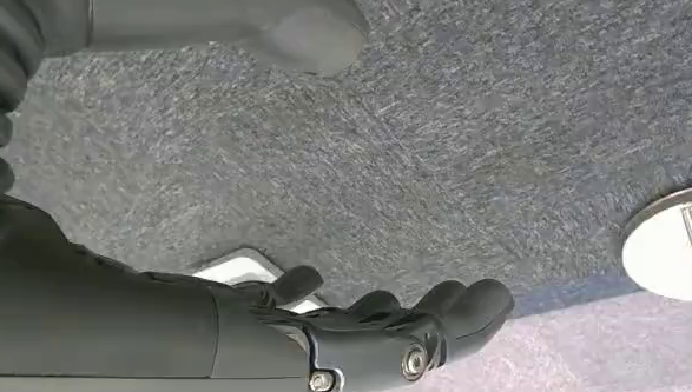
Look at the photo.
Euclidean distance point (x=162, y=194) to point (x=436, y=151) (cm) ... 59
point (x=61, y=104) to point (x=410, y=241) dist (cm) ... 70
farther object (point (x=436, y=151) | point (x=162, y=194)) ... point (x=162, y=194)
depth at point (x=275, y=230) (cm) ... 109
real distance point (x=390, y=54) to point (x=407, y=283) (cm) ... 56
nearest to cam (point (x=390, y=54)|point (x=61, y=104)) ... point (x=390, y=54)
